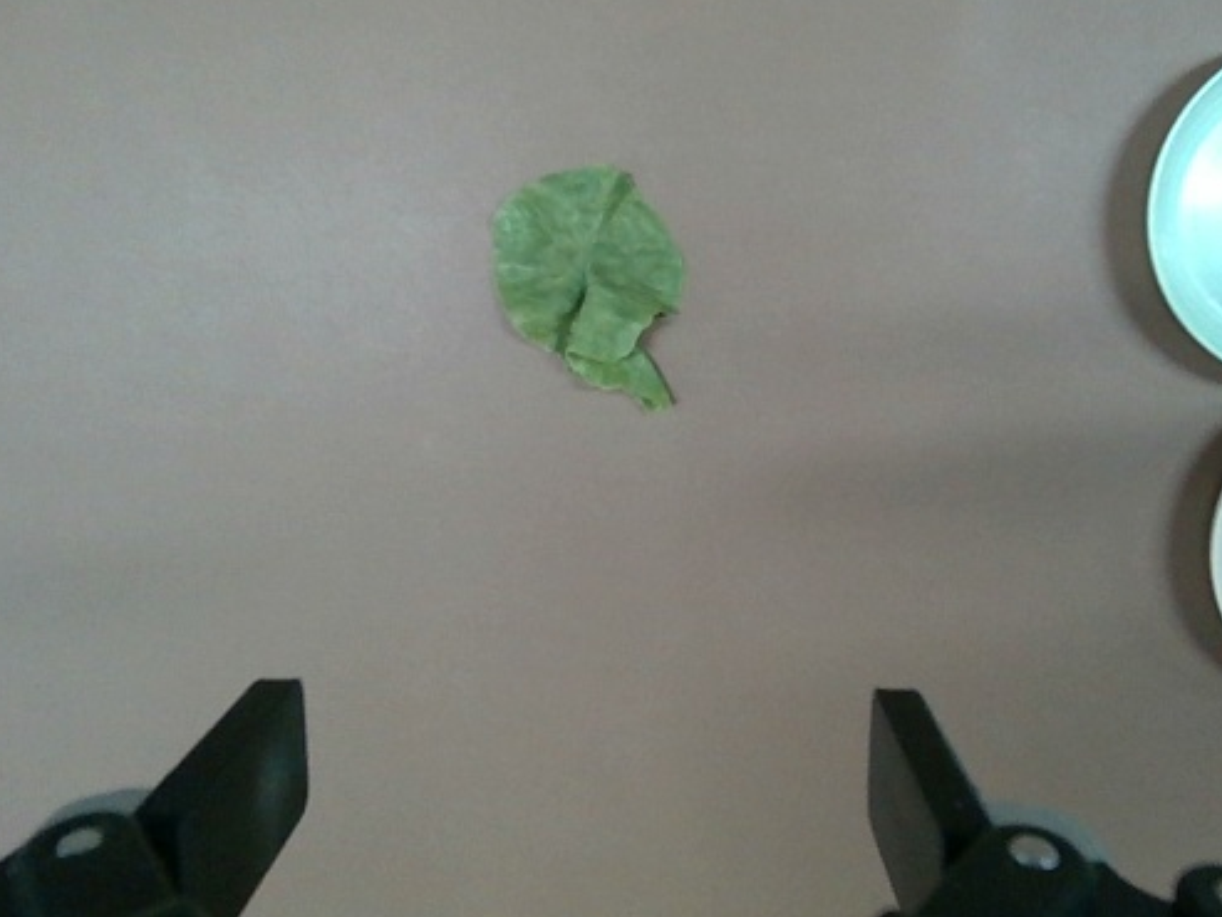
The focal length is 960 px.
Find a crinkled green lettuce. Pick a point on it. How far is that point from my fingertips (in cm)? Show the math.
Where the fingertips would meet: pixel (589, 735), depth: about 16.4 cm
Crinkled green lettuce: pixel (588, 268), depth: about 55.8 cm
Forward = object depth - fingertip depth = 55.8 - 16.4 = 39.4 cm
Right of the fingertips: about -2.5 cm
Down from the fingertips: about -12.2 cm
Straight-line distance = sqrt(forward^2 + right^2 + down^2) = sqrt(39.4^2 + (-2.5)^2 + (-12.2)^2) = 41.3 cm
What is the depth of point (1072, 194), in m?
0.556
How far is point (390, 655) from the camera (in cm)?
58.5
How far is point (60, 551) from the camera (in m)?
0.580
